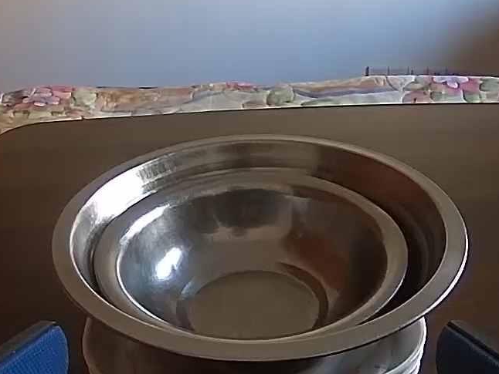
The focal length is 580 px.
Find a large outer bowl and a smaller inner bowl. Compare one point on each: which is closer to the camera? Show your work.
Large outer bowl: at (428, 217), depth ≈ 25.1 cm
Smaller inner bowl: at (243, 256), depth ≈ 29.9 cm
Depths: 25.1 < 29.9
Closer to the camera: large outer bowl
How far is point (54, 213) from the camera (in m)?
0.408
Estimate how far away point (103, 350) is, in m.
0.242
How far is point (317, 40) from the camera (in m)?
2.220
